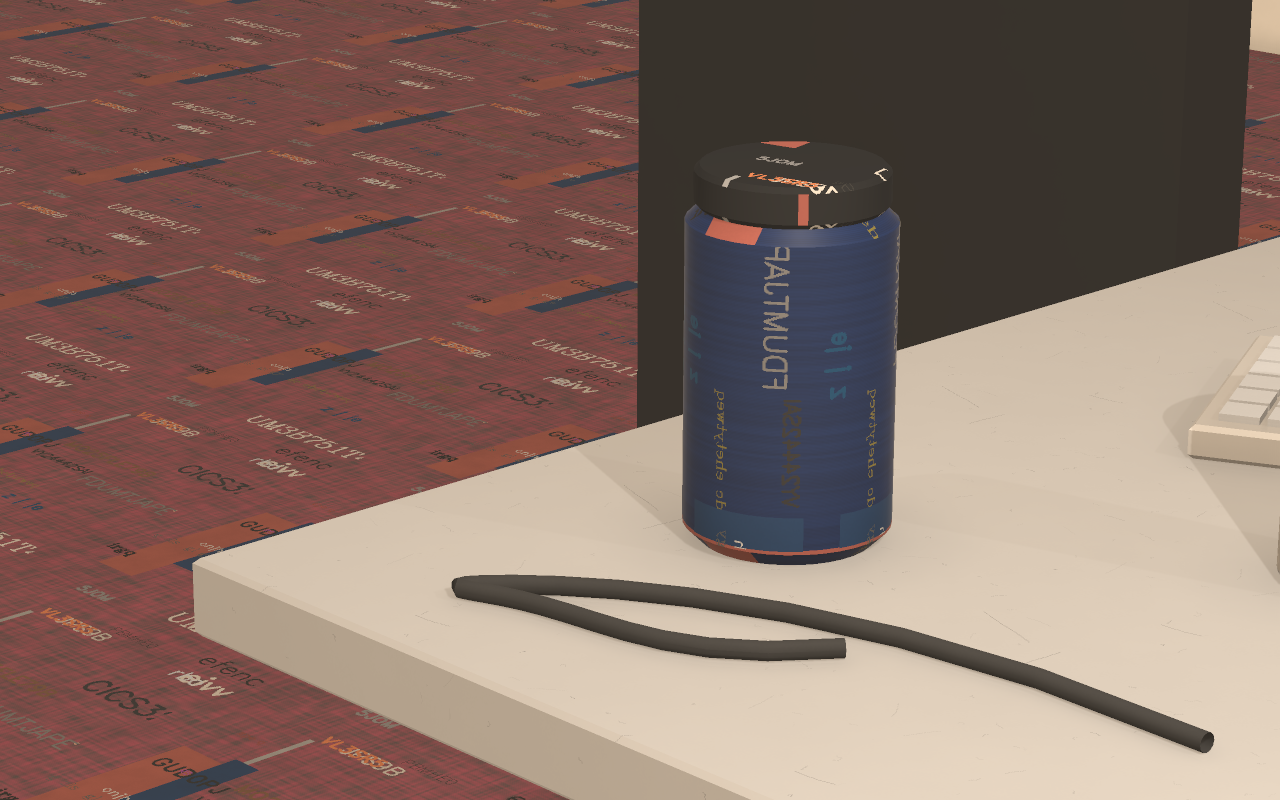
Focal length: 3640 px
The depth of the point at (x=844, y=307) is one hundred twenty-six centimetres.
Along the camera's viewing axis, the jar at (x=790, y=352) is one hundred twenty-six centimetres out.
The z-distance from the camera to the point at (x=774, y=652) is one hundred twenty centimetres.
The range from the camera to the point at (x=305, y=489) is three hundred forty-six centimetres.
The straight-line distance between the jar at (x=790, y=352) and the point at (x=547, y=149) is three hundred forty-nine centimetres.
